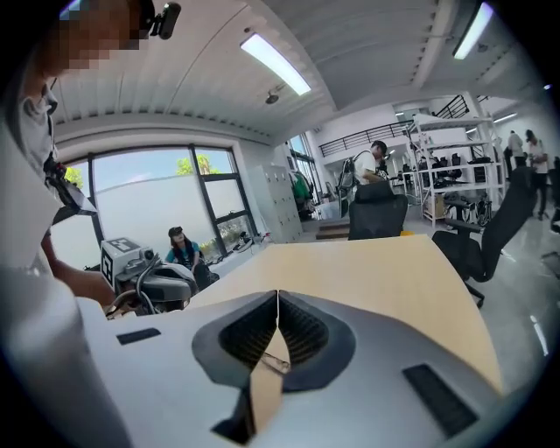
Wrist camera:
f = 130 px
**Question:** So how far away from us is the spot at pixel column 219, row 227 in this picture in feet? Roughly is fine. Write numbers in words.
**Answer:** eight feet

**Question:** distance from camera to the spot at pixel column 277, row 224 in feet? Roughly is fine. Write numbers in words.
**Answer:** nine feet

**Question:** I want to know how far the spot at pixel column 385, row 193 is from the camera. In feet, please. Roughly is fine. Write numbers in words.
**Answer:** three feet

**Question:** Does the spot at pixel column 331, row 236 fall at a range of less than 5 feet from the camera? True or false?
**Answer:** false

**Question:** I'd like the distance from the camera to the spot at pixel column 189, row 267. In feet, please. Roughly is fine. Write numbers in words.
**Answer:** five feet

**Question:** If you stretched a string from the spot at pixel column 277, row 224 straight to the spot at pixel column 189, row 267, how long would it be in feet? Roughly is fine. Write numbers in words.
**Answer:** six feet

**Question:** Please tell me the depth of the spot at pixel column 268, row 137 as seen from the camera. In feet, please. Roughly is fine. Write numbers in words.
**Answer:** eleven feet

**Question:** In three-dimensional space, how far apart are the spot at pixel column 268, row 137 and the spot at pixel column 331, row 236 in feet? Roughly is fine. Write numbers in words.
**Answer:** ten feet

